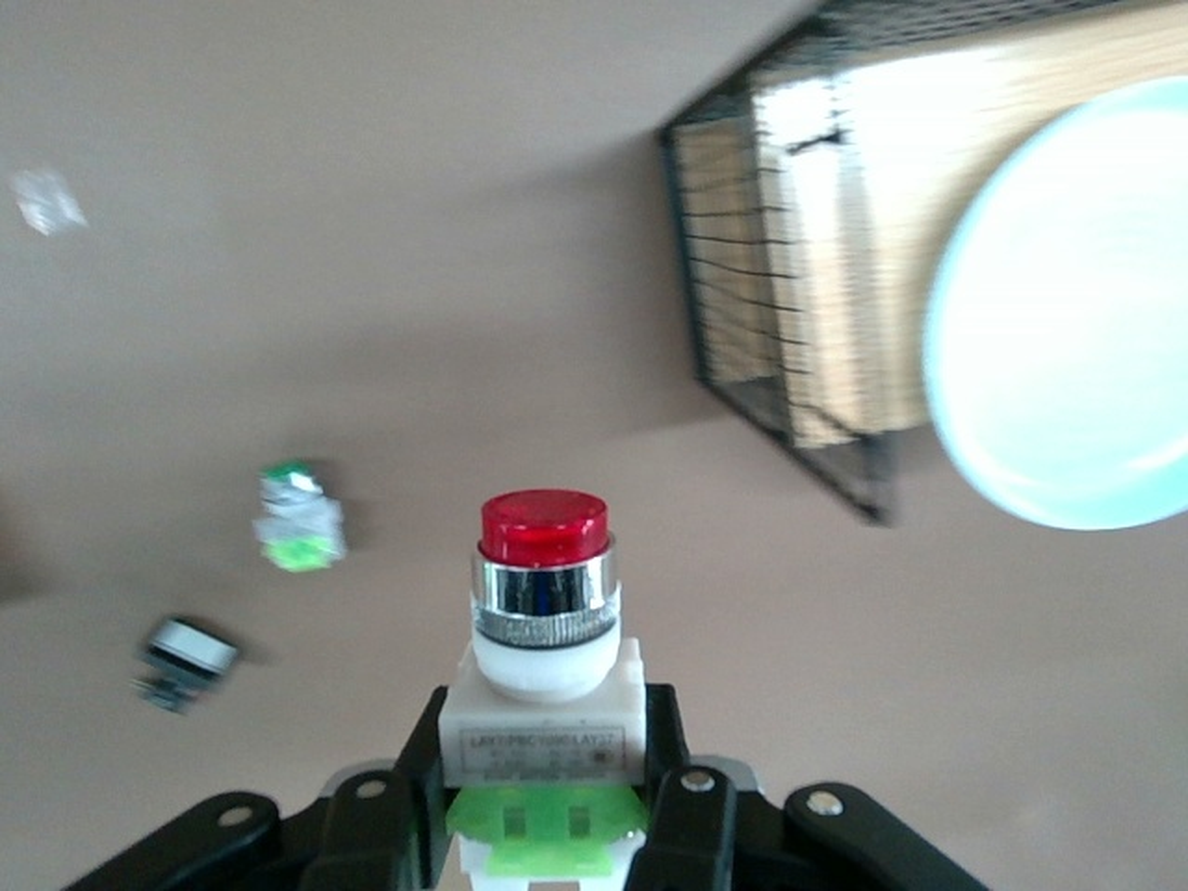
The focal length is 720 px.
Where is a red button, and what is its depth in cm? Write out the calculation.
Position in the image: (539, 528)
Edge pixels: (483, 529), (607, 529)
Span in the image = 607 - 483 = 124 px
Physical span ~ 2.3 cm
Depth = focal length * physical span / span in the image = 720 * 2.3 / 124 = 13.4 cm
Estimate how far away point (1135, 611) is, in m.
0.558
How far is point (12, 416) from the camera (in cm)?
42.8
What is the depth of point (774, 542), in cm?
50.7
